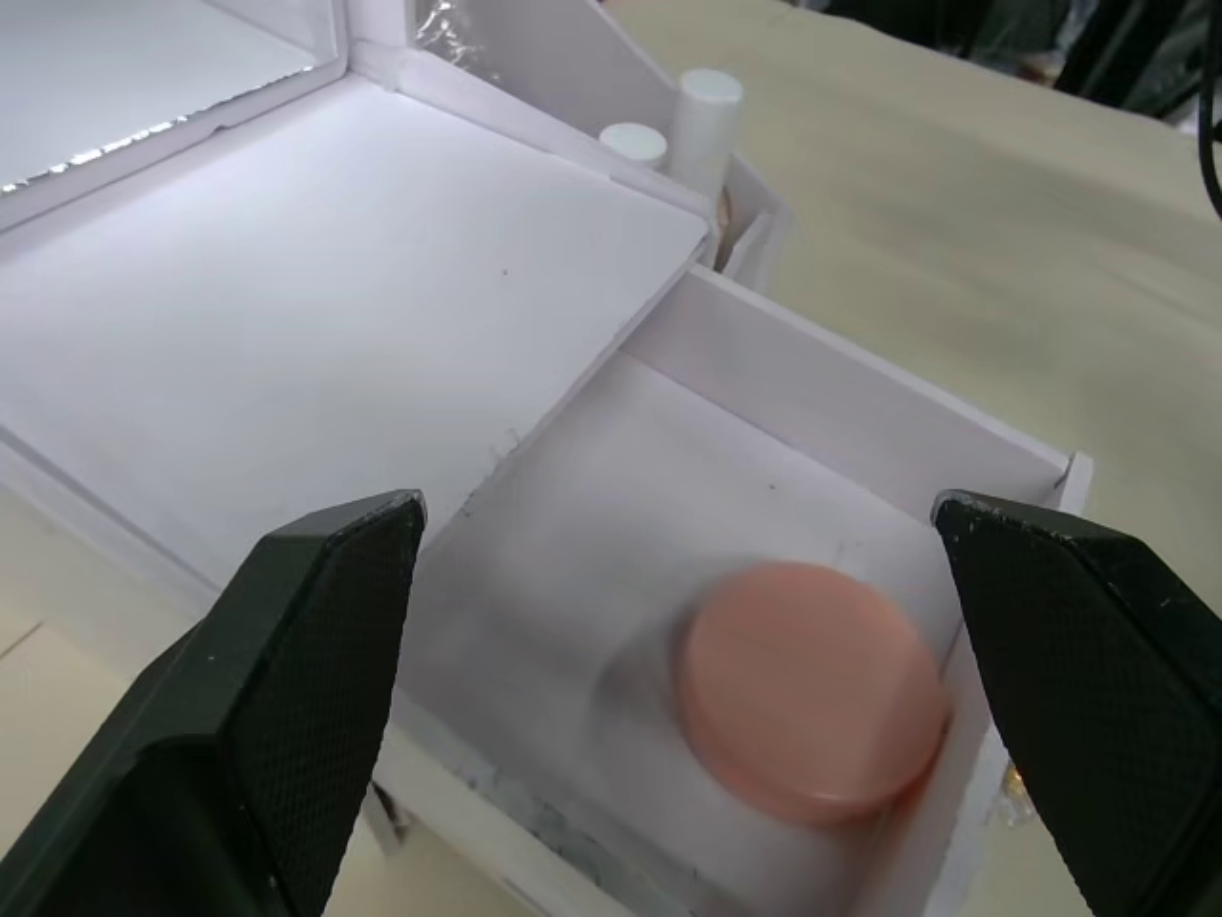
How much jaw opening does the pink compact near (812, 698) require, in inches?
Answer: About 2.1 in
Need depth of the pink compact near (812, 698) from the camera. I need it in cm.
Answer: About 15.0 cm
